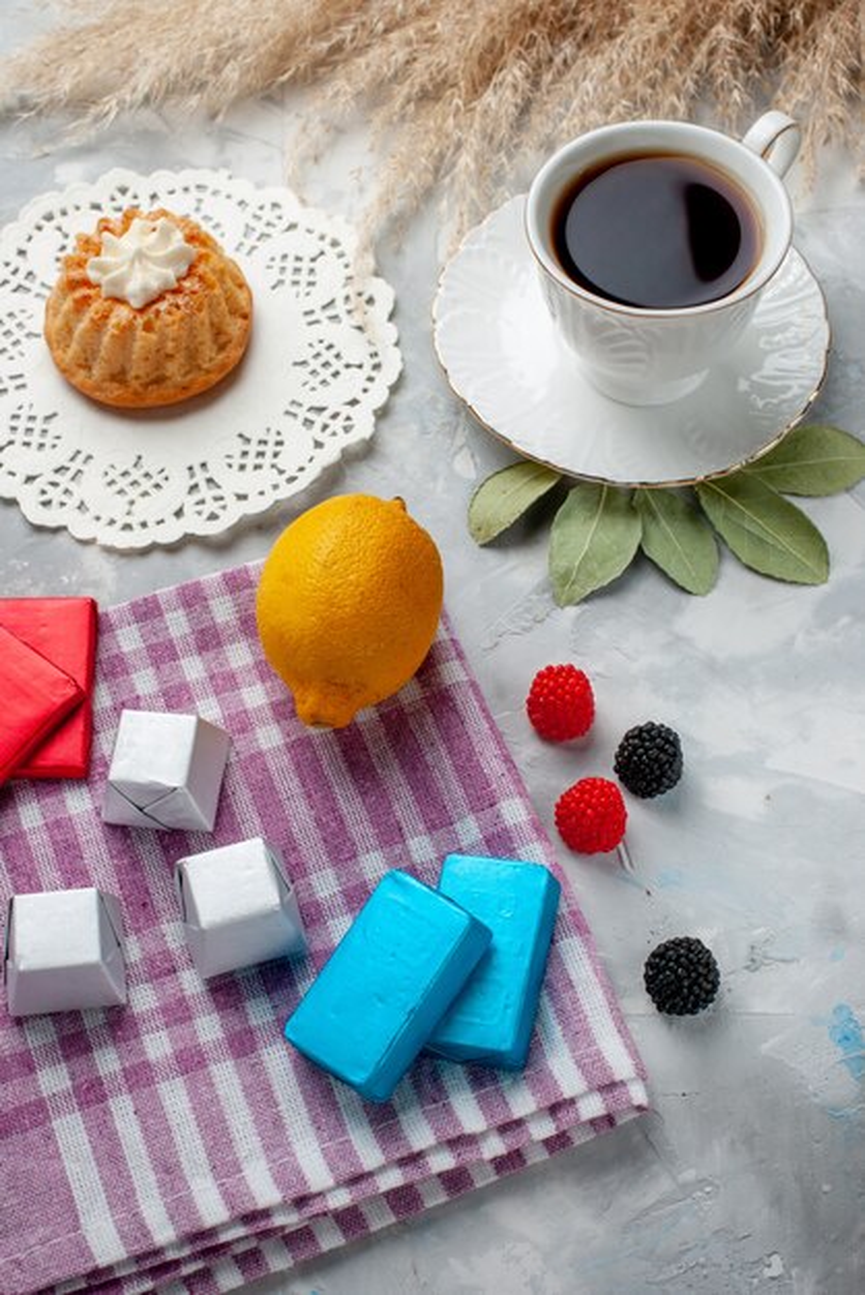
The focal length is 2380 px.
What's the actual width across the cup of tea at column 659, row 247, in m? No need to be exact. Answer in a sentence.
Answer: Side to side, the width of the cup of tea at column 659, row 247 is about 0.09 meters.
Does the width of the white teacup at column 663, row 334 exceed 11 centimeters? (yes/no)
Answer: no
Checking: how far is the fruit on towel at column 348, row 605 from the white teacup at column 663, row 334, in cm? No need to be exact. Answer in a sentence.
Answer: The fruit on towel at column 348, row 605 and the white teacup at column 663, row 334 sit about 14 centimeters from each other.
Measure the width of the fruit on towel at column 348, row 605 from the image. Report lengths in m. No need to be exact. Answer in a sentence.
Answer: Width-wise, the fruit on towel at column 348, row 605 comes in at 0.08 meters.
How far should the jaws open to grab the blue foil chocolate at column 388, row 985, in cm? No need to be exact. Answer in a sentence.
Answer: The blue foil chocolate at column 388, row 985 is roughly 4 centimeters across.
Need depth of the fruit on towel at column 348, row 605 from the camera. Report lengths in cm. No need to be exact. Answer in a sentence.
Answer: From the viewpoint of this photo, the fruit on towel at column 348, row 605 is 76 centimeters away.
